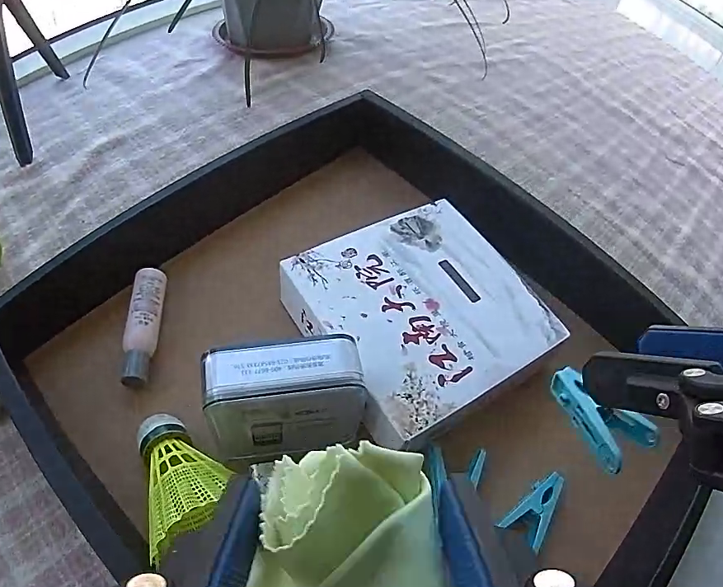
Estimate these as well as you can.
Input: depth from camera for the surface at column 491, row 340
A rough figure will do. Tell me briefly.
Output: The depth of the surface at column 491, row 340 is 26 centimetres.
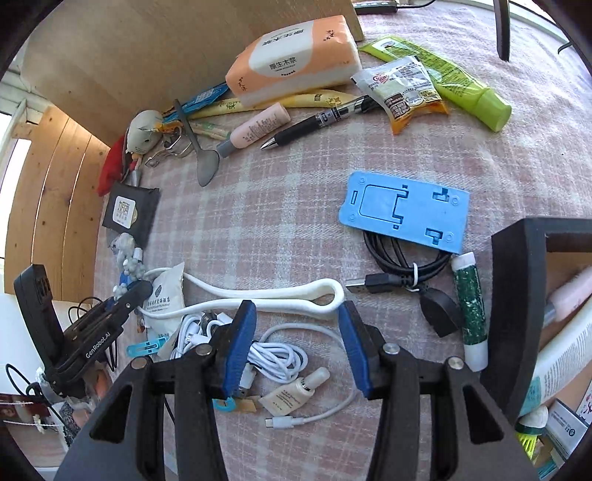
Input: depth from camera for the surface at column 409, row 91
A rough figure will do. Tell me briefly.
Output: The depth of the surface at column 409, row 91 is 12 centimetres.
